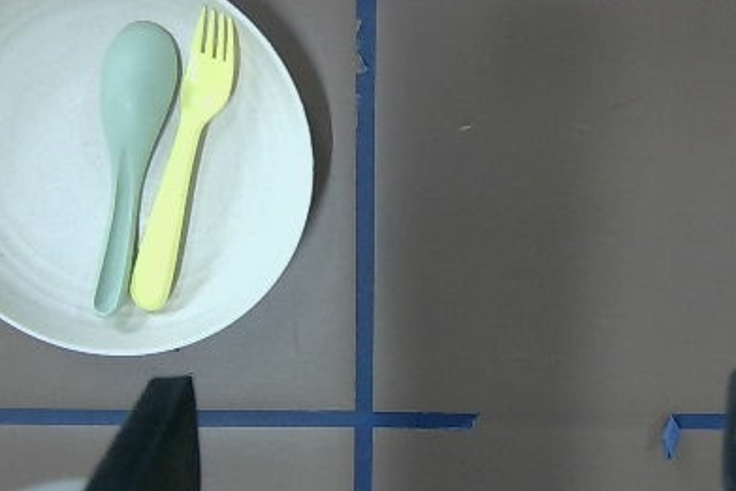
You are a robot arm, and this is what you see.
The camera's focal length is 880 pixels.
**Question:** Tell me whether the jaws would still fall short of the spoon once pushed 0.2 m along their axis.
**Answer:** yes

**Question:** For the fork, what's the left/right correction for the gripper, in metres? Digits only. Positive means left.
**Answer:** 0.125

**Question:** How far ahead along the tool axis is the fork from the TCP, in metres? Digits only.
**Answer:** 0.282

**Question:** From the fingertips, how far forward (along the gripper axis) is the plate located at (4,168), in metres? Digits only.
**Answer:** 0.287

**Question:** Which direction, left or right, aligns the end effector with the spoon?
**Answer:** left

